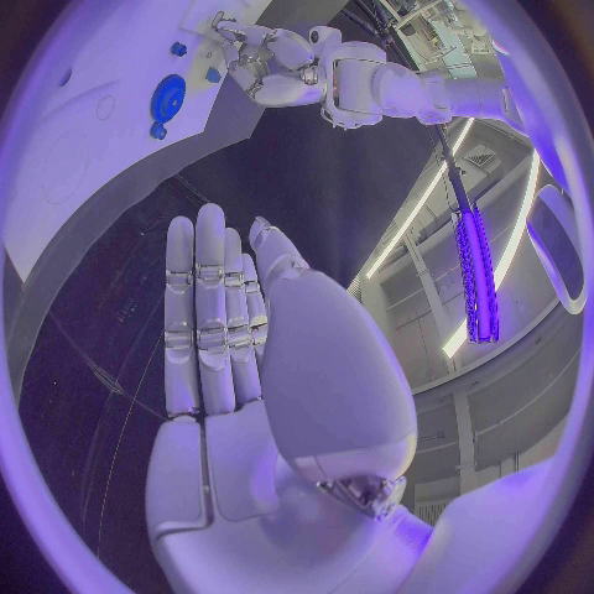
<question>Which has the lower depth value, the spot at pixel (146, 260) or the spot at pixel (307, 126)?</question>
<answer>The spot at pixel (146, 260)</answer>
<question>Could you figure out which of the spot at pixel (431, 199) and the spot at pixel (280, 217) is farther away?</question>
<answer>The spot at pixel (431, 199)</answer>
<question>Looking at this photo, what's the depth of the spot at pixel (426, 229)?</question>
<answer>2676 millimetres</answer>
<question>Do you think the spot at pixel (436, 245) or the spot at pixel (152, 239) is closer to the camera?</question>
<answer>The spot at pixel (152, 239)</answer>
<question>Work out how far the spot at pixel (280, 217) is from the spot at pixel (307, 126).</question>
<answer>509 millimetres</answer>
